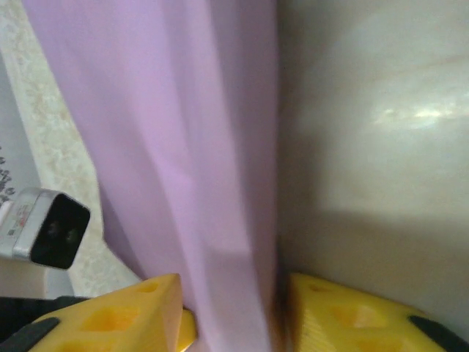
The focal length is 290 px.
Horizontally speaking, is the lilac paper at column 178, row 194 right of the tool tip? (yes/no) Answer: no
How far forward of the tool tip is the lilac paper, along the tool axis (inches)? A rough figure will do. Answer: The approach depth from the fingertips to the lilac paper is about 2 inches.
